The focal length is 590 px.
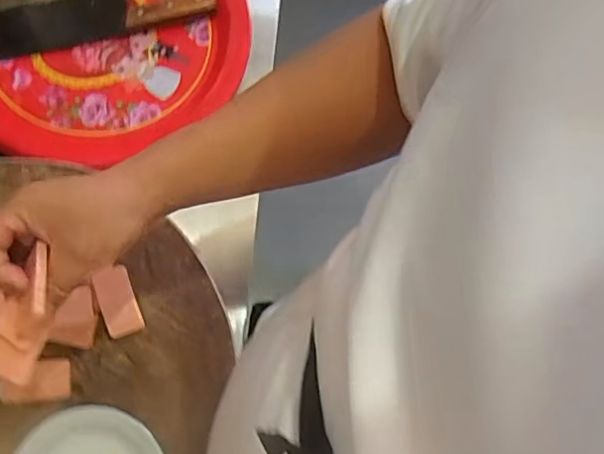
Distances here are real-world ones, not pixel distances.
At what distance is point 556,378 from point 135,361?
401 millimetres

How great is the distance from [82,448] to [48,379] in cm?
6.7

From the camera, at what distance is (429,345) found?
0.238 meters

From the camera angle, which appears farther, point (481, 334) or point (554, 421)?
point (481, 334)

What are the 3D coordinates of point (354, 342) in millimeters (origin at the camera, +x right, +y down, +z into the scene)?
(22, 53, 278)

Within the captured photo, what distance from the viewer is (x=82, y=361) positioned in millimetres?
502

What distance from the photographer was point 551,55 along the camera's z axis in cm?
21.9

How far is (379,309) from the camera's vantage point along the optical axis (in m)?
0.262

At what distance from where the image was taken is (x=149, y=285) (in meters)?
0.534

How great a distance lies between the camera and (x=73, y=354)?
50.1 cm

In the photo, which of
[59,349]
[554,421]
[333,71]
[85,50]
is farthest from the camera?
[85,50]

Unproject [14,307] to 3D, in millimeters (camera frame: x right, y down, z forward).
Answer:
(-204, 57, 390)

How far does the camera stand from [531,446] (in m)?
0.196

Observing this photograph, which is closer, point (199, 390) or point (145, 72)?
point (199, 390)

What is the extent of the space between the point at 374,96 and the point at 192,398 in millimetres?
295

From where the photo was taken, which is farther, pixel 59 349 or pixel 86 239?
pixel 59 349

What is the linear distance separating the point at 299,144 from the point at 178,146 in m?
0.093

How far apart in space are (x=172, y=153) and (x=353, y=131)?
0.138 m

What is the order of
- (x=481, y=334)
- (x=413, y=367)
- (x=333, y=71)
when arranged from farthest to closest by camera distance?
(x=333, y=71) > (x=413, y=367) > (x=481, y=334)

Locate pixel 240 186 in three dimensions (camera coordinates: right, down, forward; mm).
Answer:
(-49, -31, 455)

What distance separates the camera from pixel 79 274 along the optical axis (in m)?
0.395

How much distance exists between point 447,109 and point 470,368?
99mm

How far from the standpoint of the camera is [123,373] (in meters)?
0.509
